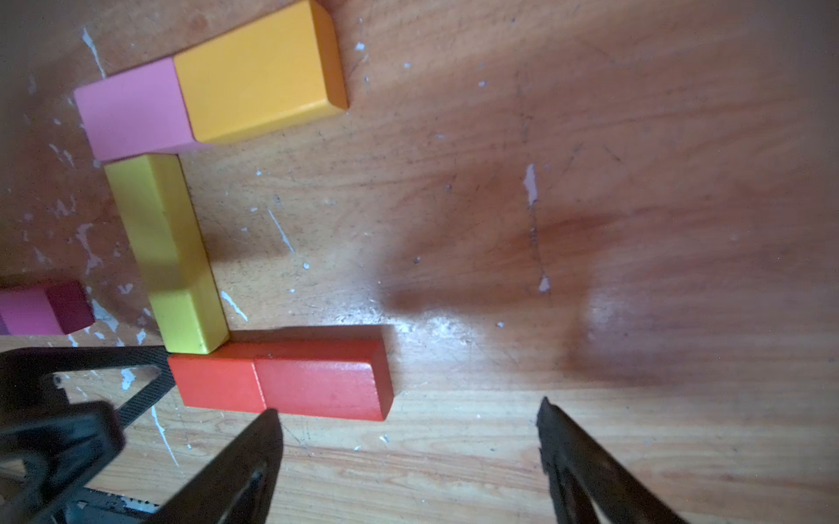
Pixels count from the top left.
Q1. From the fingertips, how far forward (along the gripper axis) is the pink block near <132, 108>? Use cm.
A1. 7.2

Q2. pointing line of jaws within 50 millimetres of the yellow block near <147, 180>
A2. no

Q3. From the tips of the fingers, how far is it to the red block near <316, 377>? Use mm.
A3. 56

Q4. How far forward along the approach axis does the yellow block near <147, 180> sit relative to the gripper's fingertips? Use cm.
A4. 6.9

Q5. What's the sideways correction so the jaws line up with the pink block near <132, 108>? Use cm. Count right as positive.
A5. -11.8

